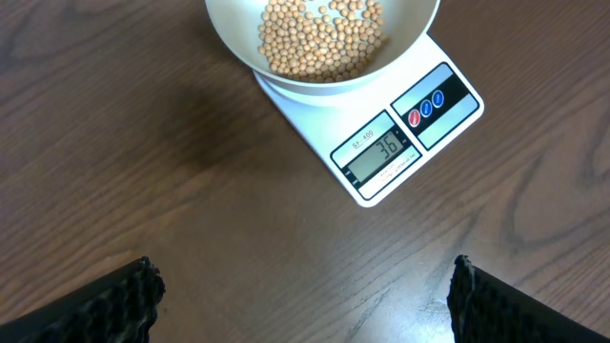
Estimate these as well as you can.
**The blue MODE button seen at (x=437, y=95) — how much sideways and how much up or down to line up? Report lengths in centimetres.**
12.1 to the right; 0.9 up

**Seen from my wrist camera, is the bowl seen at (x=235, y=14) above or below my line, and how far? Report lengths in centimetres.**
7.6 up

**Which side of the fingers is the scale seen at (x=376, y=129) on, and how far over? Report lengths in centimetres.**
6.3 to the right

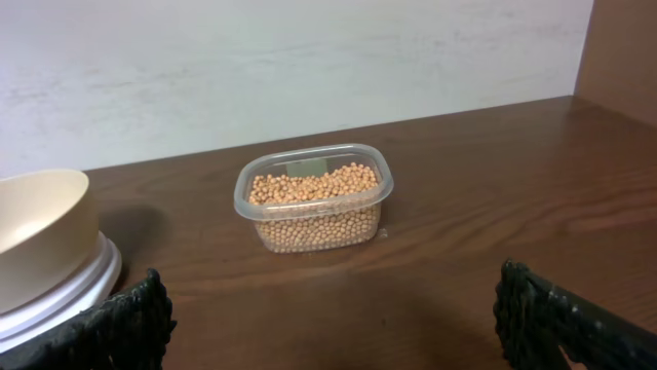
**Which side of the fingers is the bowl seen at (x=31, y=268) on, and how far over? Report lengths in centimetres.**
23.3 to the left

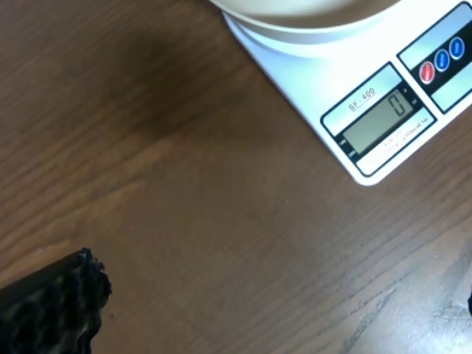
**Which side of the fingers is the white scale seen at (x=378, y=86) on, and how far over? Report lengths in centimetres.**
6.3 to the right

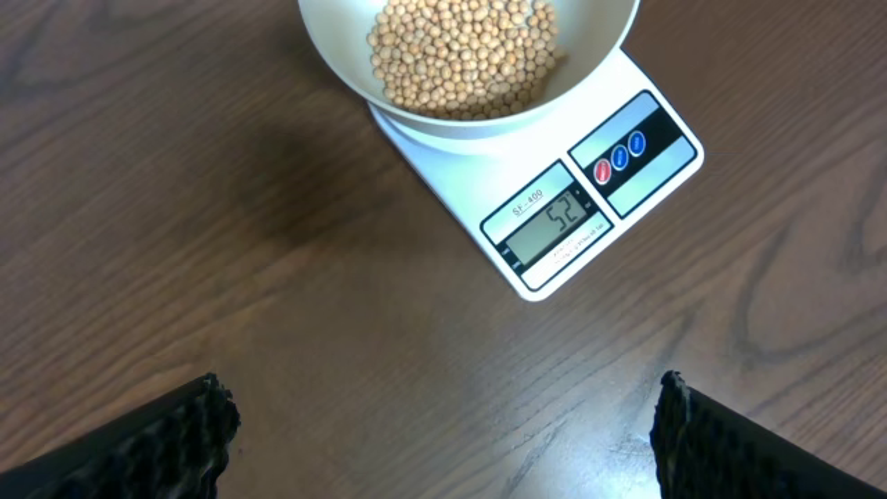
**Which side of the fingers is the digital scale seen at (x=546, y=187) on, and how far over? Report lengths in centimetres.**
6.3 to the right

